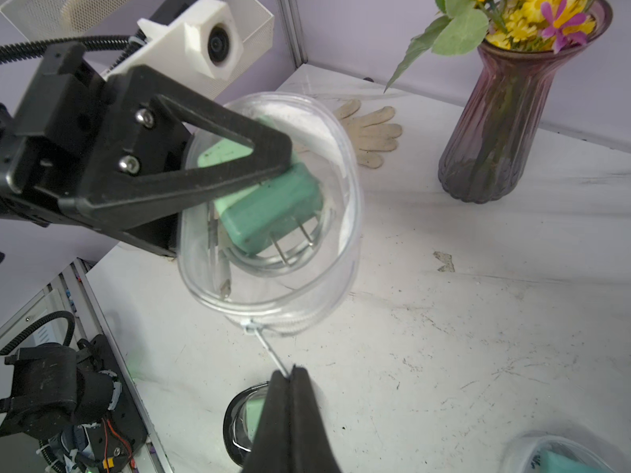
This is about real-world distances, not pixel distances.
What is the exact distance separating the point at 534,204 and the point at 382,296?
24.6 centimetres

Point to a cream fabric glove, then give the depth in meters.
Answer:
[370, 131], 0.534 meters

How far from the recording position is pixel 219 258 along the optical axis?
10.9cm

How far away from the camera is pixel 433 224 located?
426mm

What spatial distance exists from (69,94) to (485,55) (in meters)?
0.34

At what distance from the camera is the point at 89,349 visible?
1.352 feet

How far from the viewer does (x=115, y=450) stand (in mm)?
340

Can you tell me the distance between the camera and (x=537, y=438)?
288 millimetres

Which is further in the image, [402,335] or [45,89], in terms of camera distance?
[402,335]

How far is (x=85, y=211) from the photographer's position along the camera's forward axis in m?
0.09

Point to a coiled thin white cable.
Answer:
[282,263]

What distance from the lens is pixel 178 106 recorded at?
0.355 feet

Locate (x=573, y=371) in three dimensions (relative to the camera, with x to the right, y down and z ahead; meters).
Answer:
(0.272, 0.134, 0.321)

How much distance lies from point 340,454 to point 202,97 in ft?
1.19

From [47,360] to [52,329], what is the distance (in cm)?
23.0

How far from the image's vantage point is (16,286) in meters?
0.49

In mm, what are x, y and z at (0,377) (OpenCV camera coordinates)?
(-347, 146, 261)

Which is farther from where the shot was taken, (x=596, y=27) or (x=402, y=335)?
(x=402, y=335)

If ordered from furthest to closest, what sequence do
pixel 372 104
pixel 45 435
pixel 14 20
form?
1. pixel 372 104
2. pixel 45 435
3. pixel 14 20
